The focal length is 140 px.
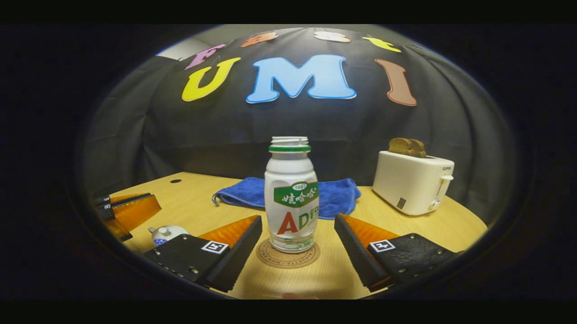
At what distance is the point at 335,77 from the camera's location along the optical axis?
316 millimetres

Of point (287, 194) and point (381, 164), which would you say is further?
point (381, 164)

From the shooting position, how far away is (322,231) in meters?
0.218

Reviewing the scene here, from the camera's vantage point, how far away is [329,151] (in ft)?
1.412

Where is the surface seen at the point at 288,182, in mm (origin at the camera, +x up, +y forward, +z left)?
(-10, 124, 1)

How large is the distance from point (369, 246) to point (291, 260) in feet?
0.412

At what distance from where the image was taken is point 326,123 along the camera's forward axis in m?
0.397

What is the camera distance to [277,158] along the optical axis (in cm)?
12.9

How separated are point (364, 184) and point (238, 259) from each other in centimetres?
47.6

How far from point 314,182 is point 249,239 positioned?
0.293 feet

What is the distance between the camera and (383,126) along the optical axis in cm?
34.5

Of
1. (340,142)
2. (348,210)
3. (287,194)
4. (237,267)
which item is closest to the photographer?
(237,267)

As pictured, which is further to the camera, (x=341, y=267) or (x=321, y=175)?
(x=321, y=175)

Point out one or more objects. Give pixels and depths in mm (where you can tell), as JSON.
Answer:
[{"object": "water bottle", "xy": [291, 193]}, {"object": "teapot lid", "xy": [167, 234]}, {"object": "round cork coaster", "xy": [288, 257], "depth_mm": 157}]

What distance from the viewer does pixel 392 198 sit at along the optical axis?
0.262 m

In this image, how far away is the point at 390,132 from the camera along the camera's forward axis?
345 mm

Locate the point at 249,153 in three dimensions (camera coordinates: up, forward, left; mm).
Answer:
(85, 504, 148)

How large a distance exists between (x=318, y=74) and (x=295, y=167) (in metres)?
0.432
